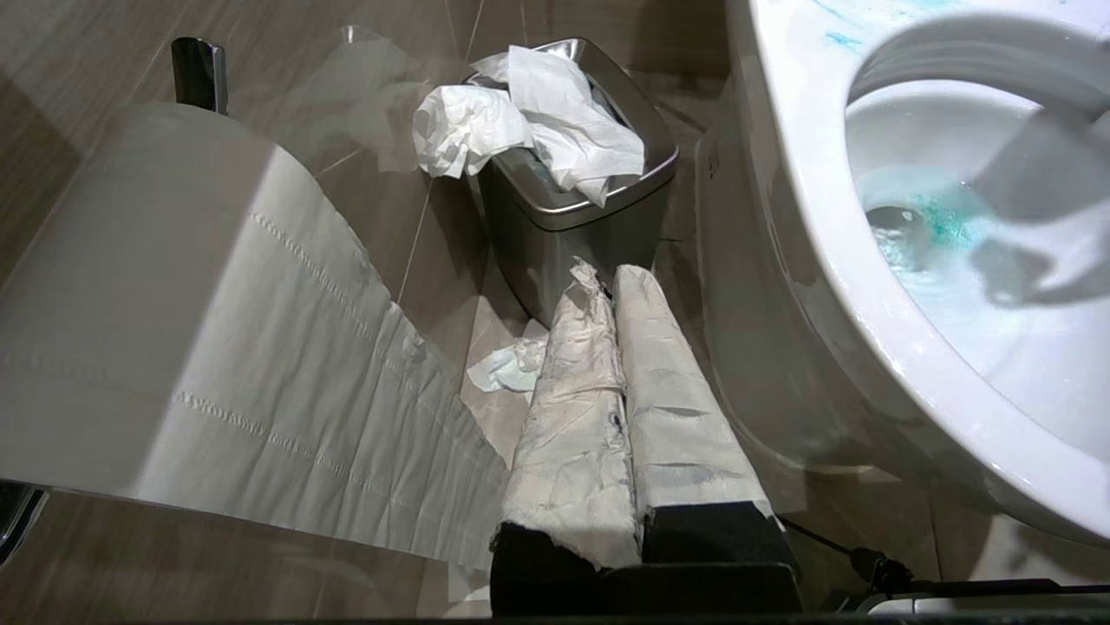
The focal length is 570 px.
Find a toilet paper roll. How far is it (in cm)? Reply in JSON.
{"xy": [173, 304], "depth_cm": 12.7}
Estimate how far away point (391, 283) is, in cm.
48.8
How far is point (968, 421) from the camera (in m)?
0.31
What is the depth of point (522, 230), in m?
0.59
